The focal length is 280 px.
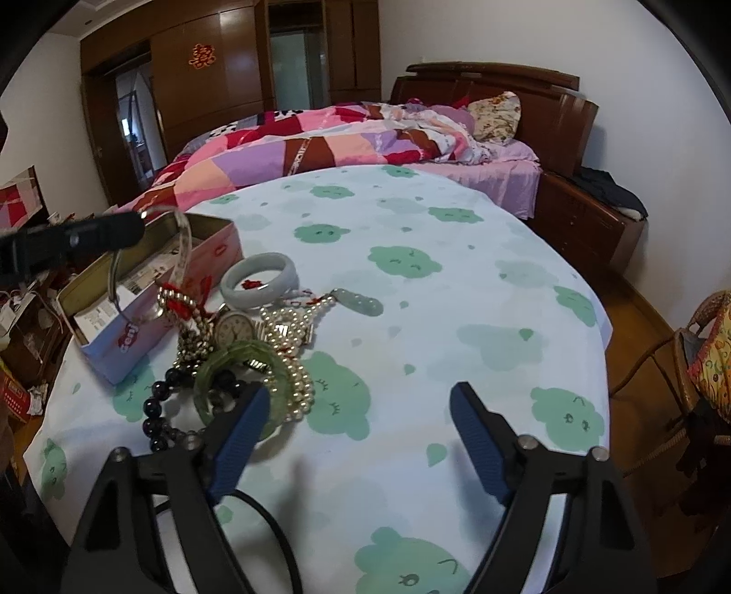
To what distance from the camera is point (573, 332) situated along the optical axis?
6.93 inches

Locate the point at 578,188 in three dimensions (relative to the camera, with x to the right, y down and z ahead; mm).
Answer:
(1065, -596, 931)

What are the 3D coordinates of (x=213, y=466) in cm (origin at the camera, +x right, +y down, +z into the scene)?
(-4.0, 4.3, 6.2)

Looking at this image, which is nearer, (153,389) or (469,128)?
(153,389)

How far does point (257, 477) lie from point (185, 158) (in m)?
1.687

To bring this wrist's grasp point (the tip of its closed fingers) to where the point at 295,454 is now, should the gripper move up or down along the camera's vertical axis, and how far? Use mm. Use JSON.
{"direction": "down", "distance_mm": 44}

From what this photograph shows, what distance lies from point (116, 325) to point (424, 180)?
443 millimetres

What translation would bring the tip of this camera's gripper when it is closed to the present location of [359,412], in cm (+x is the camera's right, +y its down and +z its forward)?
(0.0, 2.3, 2.9)

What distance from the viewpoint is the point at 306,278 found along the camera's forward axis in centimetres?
25.6

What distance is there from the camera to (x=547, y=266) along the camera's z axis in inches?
9.50

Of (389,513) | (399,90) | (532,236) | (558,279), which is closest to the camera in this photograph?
(389,513)

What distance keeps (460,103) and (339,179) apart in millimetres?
1619

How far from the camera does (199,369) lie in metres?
0.161

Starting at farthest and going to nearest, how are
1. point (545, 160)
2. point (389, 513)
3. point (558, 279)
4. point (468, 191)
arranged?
point (545, 160), point (468, 191), point (558, 279), point (389, 513)

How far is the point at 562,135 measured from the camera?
91.9 cm

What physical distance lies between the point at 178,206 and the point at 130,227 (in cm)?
85.0

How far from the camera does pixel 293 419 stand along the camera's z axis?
0.157 metres

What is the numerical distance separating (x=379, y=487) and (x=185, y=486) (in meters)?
0.100

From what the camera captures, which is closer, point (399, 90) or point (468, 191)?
point (468, 191)

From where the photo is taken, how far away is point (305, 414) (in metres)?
0.159

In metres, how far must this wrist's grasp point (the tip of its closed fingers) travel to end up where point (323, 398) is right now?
0.047

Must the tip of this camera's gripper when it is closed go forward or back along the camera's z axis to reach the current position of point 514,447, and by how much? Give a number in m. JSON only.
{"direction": "back", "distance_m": 0.061}

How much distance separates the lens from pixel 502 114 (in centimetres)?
110.9

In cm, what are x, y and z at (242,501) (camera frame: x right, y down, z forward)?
(-6.2, 10.2, 11.7)

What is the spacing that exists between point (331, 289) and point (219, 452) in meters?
0.188

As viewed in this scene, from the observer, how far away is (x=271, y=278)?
261 millimetres
